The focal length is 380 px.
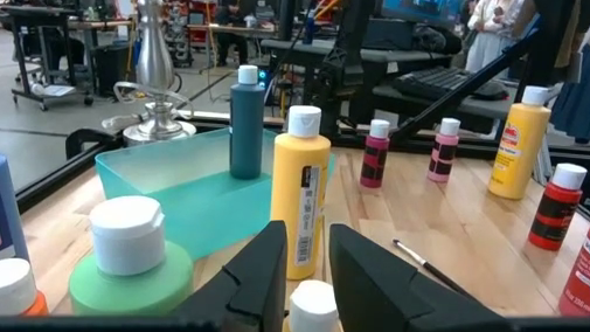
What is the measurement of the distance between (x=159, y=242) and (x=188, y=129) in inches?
22.06

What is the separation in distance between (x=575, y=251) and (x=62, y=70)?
4.12m

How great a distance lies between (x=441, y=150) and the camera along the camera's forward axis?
60.7cm

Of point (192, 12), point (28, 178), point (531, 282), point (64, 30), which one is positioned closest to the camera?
point (531, 282)

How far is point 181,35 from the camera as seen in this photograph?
455.0 cm

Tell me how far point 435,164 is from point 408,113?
0.36m

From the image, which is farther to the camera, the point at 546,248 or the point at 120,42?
the point at 120,42

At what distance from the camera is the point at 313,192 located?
333 millimetres

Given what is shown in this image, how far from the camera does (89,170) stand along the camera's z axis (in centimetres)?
55.6

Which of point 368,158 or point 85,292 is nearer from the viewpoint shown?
point 85,292

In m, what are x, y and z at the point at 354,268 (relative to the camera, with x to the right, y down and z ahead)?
(0.013, 0.022, 0.083)

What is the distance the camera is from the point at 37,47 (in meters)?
3.45

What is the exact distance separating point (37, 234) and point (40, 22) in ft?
12.20

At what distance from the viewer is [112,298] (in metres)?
0.13

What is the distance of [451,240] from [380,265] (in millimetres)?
428

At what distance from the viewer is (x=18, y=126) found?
2.80 m

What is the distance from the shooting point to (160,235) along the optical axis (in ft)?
0.48

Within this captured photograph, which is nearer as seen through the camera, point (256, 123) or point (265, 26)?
point (256, 123)

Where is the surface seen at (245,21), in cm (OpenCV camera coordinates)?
(-60.3, -175.3, 459.3)

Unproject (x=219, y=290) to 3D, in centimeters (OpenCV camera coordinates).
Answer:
(-1.3, 2.2, 6.5)

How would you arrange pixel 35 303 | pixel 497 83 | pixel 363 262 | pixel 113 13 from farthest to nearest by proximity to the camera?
1. pixel 113 13
2. pixel 497 83
3. pixel 35 303
4. pixel 363 262

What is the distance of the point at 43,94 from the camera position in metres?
3.23

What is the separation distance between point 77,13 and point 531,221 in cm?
386.2
